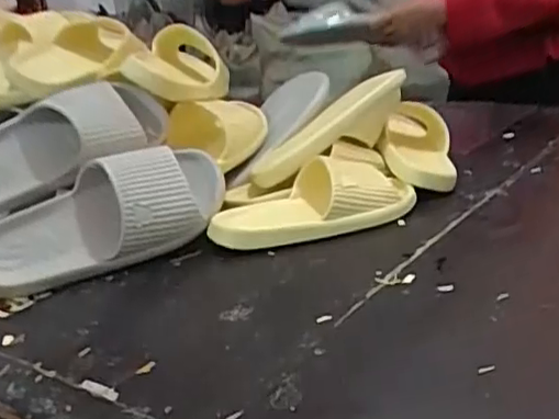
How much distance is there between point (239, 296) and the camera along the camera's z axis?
2.037ft

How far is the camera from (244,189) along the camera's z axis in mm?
885

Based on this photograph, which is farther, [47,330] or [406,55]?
[406,55]

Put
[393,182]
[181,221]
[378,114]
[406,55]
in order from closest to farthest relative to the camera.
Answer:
[181,221] < [393,182] < [378,114] < [406,55]

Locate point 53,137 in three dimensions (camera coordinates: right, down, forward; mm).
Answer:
(-265, -84, 809)

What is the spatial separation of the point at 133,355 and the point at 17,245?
230 millimetres

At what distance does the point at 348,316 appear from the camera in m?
0.571

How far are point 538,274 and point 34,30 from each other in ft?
2.517

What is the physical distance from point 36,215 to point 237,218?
20.9 centimetres

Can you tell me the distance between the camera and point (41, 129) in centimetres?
81.4

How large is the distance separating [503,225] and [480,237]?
6.0 cm

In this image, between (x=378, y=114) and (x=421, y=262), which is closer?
(x=421, y=262)

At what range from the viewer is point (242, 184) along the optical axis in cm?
88.4

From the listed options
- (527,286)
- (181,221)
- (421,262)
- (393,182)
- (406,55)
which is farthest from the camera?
(406,55)

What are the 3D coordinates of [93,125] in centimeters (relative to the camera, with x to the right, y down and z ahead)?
(-23.4, -10.6, 86.7)

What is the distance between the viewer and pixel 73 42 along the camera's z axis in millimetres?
1016

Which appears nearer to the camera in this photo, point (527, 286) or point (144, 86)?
point (527, 286)

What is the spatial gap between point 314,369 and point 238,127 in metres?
0.463

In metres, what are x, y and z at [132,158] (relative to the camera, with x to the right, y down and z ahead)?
(-0.154, -0.054, 0.719)

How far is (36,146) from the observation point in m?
0.807

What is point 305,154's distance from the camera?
85.8 centimetres

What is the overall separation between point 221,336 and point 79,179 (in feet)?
0.923

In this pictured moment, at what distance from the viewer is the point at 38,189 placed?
30.53 inches
